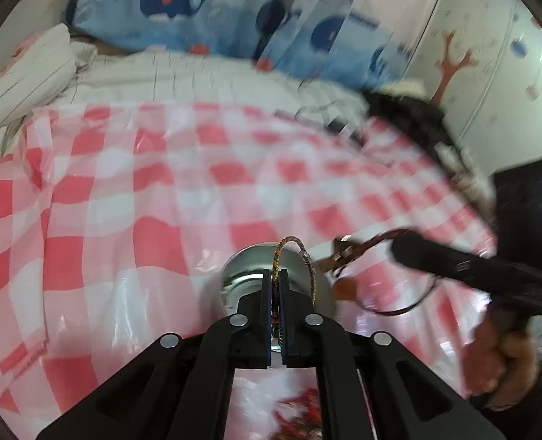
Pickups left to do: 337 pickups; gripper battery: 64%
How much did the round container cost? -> The photo can't show what the container cost.
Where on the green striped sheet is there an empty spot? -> The sheet is pink and white checked, not green striped.
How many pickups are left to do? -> 337 pickups
How much distance separates the camera from point column 246, row 365? In inches, please. -> About 2.6 in.
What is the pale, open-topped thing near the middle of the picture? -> A round container
